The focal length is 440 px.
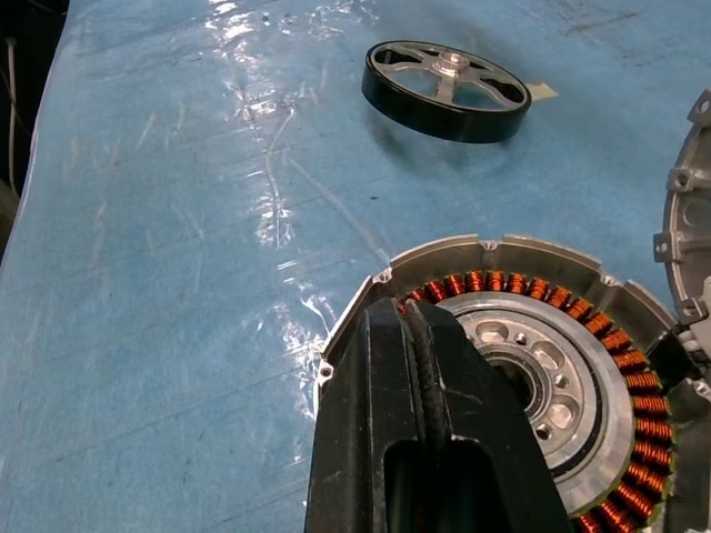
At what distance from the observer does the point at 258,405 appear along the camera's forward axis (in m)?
0.147

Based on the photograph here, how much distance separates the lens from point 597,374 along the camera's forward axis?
0.111 m

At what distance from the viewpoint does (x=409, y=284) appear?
138 millimetres

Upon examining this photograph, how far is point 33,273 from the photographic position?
198 mm

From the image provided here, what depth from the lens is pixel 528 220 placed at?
185 millimetres

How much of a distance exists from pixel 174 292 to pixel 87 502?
7.8cm

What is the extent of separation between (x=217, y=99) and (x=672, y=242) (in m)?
0.255

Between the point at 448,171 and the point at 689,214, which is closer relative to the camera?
the point at 689,214

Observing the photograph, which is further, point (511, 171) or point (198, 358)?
point (511, 171)

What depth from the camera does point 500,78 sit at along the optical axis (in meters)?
0.229

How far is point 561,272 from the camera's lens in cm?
13.2

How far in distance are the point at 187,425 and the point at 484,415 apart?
115mm

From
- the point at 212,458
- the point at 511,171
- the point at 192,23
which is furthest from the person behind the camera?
the point at 192,23

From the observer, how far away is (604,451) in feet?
0.331

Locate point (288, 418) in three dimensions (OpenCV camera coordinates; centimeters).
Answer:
(-2.1, 4.8, 14.4)

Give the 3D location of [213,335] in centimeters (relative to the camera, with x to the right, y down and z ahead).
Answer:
(-5.2, 2.5, 16.5)

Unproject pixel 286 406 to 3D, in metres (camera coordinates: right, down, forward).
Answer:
(-0.022, 0.045, 0.146)

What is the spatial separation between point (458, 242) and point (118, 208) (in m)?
0.173

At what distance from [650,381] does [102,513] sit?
160 millimetres

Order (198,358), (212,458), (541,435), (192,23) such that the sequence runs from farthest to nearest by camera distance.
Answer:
(192,23) > (198,358) > (212,458) > (541,435)

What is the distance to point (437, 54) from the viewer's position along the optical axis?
0.762 feet

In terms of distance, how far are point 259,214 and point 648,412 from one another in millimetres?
162

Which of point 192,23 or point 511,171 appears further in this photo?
point 192,23
